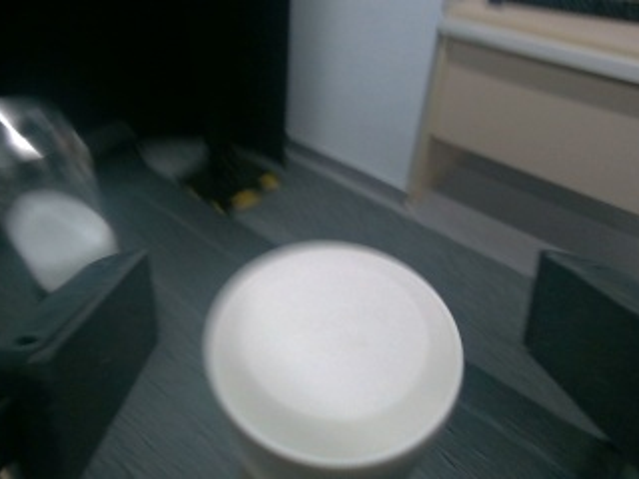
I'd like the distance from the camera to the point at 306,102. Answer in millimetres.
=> In camera coordinates, the point at 306,102 has a depth of 1589 millimeters.
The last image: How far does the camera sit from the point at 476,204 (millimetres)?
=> The image puts the point at 476,204 at a depth of 1447 millimeters.
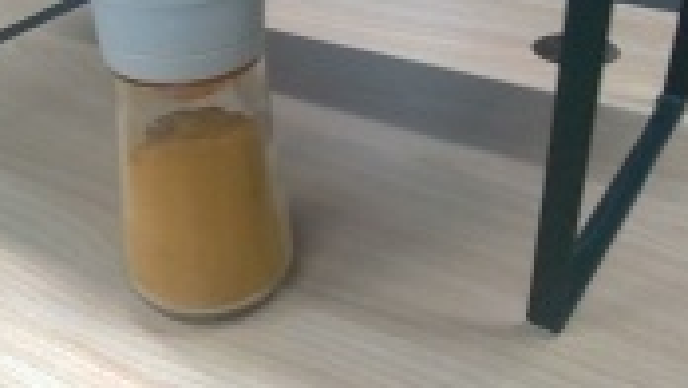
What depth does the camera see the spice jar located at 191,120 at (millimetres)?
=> The range from the camera to the spice jar located at 191,120 is 321 millimeters.
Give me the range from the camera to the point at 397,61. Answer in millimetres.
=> In this image, the depth of the point at 397,61 is roughly 590 millimeters.
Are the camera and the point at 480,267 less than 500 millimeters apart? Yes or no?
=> yes
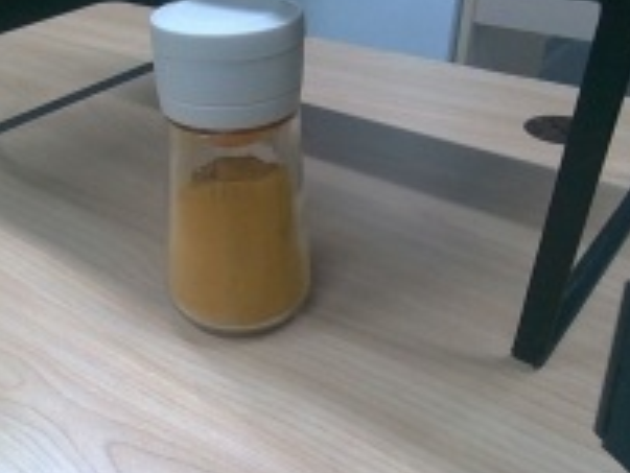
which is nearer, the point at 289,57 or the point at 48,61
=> For the point at 289,57 versus the point at 48,61, closer to the camera is the point at 289,57.
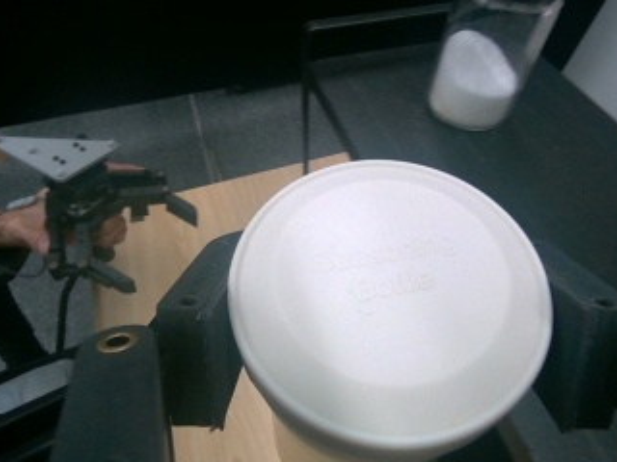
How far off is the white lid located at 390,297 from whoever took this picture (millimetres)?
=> Relative to the camera, the white lid located at 390,297 sits at a depth of 85 millimeters.
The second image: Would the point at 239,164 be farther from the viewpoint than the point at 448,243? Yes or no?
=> no
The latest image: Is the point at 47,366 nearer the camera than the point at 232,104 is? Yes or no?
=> yes
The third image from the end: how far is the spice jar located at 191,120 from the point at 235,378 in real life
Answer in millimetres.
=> The vector from the point at 235,378 to the spice jar located at 191,120 has a length of 103 millimeters.
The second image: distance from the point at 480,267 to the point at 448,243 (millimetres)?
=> A straight line from the point at 480,267 to the point at 448,243 would be 22 millimeters long.
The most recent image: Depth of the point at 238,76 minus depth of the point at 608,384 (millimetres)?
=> The depth of the point at 238,76 minus the depth of the point at 608,384 comes out to 956 millimeters.
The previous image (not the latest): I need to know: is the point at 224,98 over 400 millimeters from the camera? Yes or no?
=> no
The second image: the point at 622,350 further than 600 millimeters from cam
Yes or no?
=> no
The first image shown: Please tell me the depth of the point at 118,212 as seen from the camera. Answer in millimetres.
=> The point at 118,212 has a depth from the camera of 660 millimeters.
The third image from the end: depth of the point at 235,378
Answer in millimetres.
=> The camera sees the point at 235,378 at a depth of 342 millimeters.
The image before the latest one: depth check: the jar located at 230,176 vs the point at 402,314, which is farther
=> Of the jar located at 230,176 and the point at 402,314, the one sitting further away is the point at 402,314.
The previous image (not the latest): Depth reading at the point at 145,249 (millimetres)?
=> The image puts the point at 145,249 at a depth of 413 millimeters.
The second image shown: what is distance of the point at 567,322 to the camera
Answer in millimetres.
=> The distance from the camera to the point at 567,322 comes out to 370 millimeters.
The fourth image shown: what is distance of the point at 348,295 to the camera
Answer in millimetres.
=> Looking through the camera, the point at 348,295 is about 86 millimeters away.
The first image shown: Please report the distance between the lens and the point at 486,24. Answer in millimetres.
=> The distance from the camera to the point at 486,24 is 1092 millimeters.
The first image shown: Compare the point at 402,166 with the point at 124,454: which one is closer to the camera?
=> Comparing how far the point at 402,166 and the point at 124,454 are from the camera, the nearer is the point at 124,454.
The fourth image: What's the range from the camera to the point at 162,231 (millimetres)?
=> The distance between the lens and the point at 162,231 is 722 millimeters.
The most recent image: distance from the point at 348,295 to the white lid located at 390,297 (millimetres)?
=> Taking depth into account, the point at 348,295 and the white lid located at 390,297 are 9 millimeters apart.
